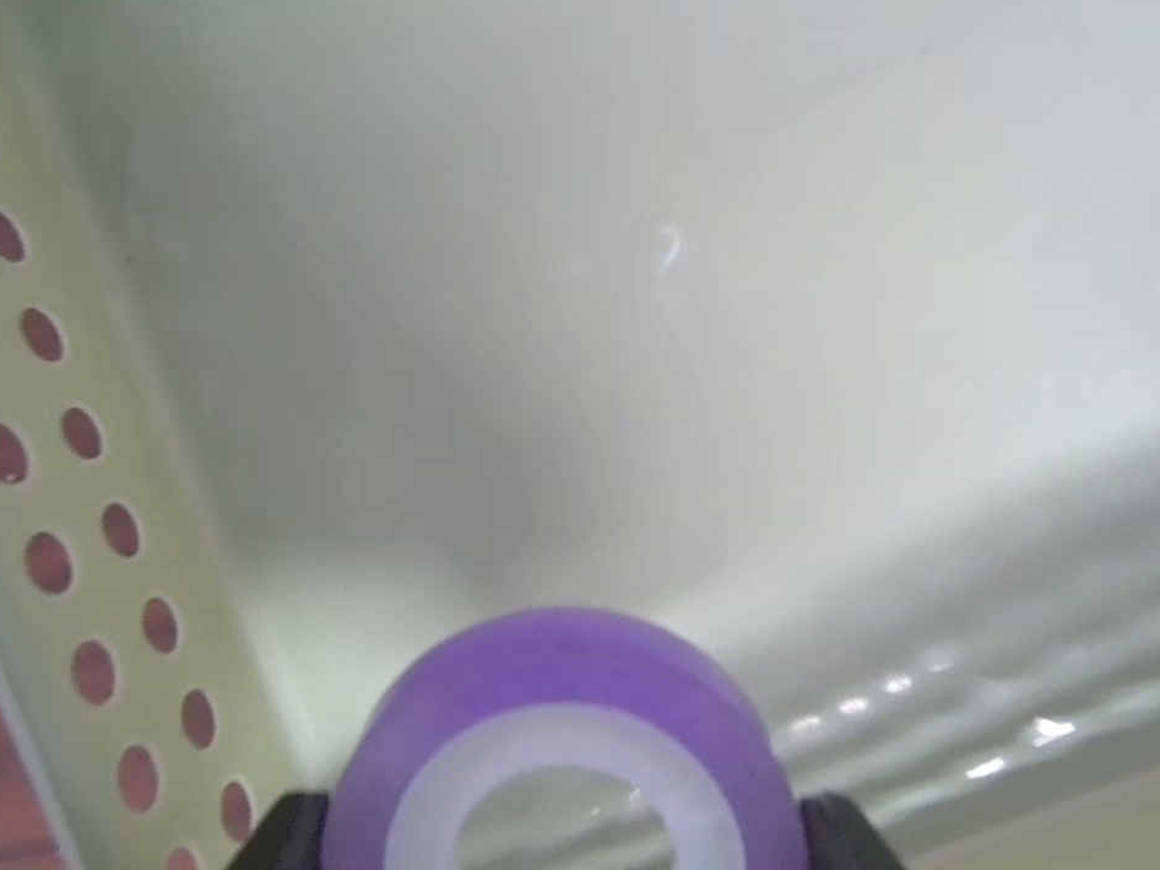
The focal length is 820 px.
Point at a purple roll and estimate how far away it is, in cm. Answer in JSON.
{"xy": [559, 687], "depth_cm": 8.0}
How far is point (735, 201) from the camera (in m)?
0.139
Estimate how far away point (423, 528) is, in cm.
14.3
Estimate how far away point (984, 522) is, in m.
0.141
